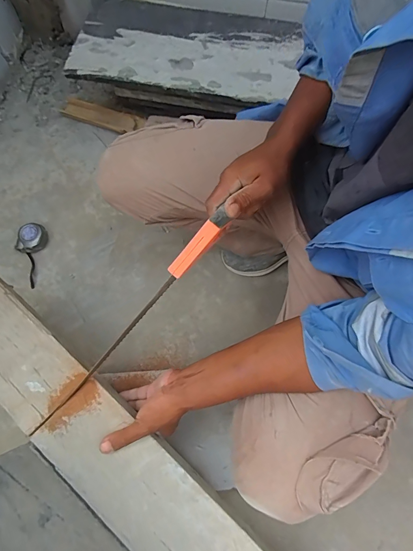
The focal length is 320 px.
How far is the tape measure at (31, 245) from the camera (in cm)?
74.5
